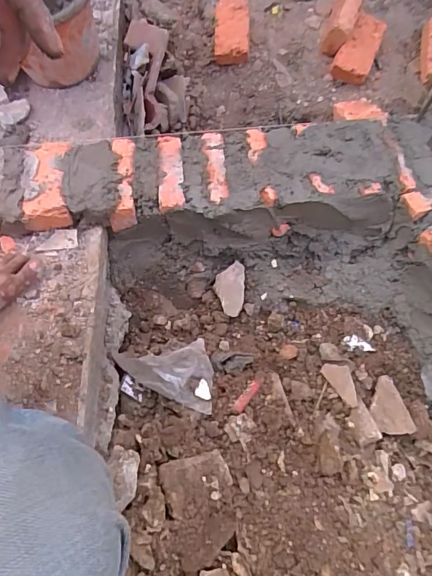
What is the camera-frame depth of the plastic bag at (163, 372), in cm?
64.1
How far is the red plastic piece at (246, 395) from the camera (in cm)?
65.0
